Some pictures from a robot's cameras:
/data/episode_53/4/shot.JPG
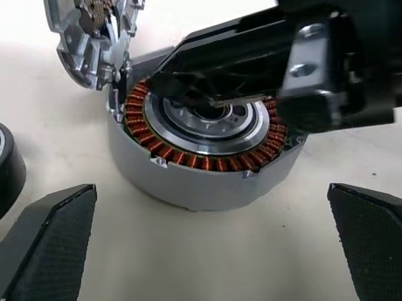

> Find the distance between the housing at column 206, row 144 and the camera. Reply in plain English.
It's 5.7 inches away.
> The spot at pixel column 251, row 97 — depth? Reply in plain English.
It's roughly 5.4 inches from the lens.
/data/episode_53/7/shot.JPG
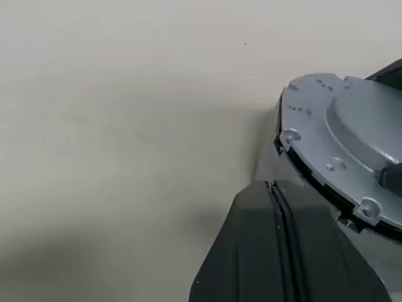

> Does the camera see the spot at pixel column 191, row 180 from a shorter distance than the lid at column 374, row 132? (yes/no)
no
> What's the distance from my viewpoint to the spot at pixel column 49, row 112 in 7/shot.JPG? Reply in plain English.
The spot at pixel column 49, row 112 in 7/shot.JPG sits about 6.8 inches away.
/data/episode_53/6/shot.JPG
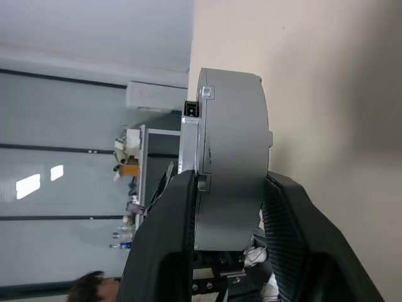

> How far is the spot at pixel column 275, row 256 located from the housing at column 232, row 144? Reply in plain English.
Just about 1.5 inches.
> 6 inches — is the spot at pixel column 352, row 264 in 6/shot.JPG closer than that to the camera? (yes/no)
yes
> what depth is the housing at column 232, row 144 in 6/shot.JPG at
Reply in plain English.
The depth is 3.5 inches.
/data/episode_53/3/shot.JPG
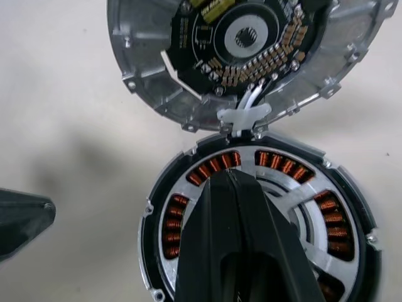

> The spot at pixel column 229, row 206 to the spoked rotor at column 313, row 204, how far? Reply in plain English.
Approximately 2.1 inches.
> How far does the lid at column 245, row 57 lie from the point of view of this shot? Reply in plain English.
3.8 inches or so.
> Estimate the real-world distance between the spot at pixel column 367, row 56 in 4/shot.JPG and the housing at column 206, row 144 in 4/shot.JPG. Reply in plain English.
My estimate is 2.7 inches.
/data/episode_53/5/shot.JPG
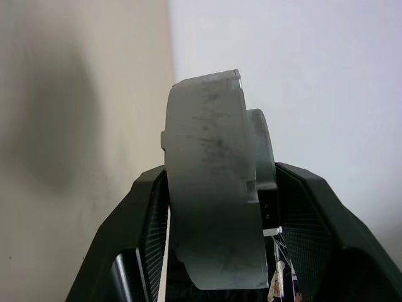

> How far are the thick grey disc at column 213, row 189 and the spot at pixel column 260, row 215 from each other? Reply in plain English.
Looks like 0.6 inches.
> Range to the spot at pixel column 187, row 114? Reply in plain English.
Roughly 3.5 inches from the viewpoint.
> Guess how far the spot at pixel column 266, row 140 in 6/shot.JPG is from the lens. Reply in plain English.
I'd estimate 3.6 inches.
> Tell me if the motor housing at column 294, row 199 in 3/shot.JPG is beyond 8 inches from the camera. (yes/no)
no
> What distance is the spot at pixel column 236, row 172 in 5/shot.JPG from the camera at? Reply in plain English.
I'd say 3.0 inches.
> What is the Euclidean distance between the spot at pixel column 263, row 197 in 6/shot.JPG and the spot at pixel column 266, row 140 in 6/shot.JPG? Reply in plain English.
They're about 0.8 inches apart.
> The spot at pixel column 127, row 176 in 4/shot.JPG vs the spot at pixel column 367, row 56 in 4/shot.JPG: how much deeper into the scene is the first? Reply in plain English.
My estimate is 2.2 inches.
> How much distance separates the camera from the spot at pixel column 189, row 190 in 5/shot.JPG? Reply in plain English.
Looks like 3.1 inches.
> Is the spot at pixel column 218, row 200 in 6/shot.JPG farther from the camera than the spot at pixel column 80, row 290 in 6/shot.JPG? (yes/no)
no
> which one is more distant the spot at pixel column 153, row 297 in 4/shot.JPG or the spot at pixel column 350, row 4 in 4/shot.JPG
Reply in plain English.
That would be the spot at pixel column 153, row 297 in 4/shot.JPG.
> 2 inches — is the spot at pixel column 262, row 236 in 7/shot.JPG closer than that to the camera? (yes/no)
no
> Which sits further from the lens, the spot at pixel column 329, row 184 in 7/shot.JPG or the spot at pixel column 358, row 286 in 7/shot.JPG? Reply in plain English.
The spot at pixel column 329, row 184 in 7/shot.JPG is farther.
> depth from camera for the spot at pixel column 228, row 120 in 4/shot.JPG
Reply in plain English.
About 6.2 inches.
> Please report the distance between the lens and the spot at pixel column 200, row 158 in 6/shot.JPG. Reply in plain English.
It's 3.5 inches away.
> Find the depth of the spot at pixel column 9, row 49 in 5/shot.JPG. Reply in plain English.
Somewhere near 4.6 inches.
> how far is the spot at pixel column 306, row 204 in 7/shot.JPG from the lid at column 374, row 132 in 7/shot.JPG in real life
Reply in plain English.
Looks like 3.0 inches.
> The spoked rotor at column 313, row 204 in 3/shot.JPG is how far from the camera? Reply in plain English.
Somewhere near 4.1 inches.
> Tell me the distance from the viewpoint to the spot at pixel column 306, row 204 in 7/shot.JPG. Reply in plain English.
3.0 inches.
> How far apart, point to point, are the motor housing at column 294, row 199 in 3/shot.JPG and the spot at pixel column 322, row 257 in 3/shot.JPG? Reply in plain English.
0.9 inches
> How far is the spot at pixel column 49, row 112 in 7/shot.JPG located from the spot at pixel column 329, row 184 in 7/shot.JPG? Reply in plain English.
4.5 inches
